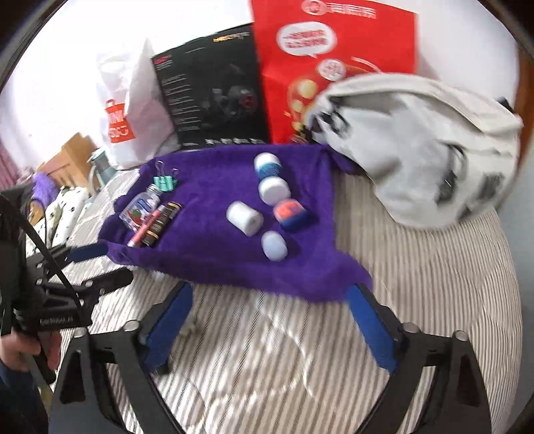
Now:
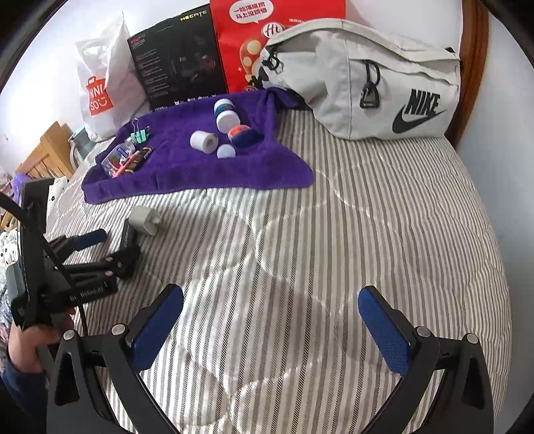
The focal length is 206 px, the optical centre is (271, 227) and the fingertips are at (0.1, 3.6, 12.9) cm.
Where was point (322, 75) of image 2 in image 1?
[398, 151]
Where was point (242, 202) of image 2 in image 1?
[292, 317]
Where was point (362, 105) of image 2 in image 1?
[437, 199]
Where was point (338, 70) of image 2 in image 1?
[421, 153]
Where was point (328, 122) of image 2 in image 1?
[394, 207]
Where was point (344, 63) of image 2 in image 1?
[430, 145]
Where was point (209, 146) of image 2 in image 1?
[251, 226]
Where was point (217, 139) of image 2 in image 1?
[262, 218]
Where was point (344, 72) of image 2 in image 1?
[427, 157]
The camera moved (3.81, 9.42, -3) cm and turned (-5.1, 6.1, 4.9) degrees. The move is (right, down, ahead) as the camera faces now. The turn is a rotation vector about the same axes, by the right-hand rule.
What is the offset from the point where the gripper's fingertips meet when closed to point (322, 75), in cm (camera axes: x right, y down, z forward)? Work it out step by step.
In image 1: (398, 151)
Lens distortion: too large to triangulate
Estimated depth: about 21.2 cm
Right of the camera: about 6.8 cm
Down from the camera: about -20.2 cm
Offset = (right, down, depth) - fingertips = (6.8, -20.2, 21.2) - (0.1, 3.6, 12.9) = (6.7, -23.8, 8.3) cm
Between the fingers? no
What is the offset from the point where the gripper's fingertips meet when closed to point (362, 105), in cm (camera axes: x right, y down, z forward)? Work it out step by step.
In image 1: (437, 199)
Lens distortion: too large to triangulate
Estimated depth: about 20.7 cm
Right of the camera: about 11.5 cm
Down from the camera: about -15.3 cm
Offset = (right, down, depth) - fingertips = (11.5, -15.3, 20.7) - (0.1, 3.6, 12.9) = (11.4, -18.9, 7.8) cm
Between the fingers? no
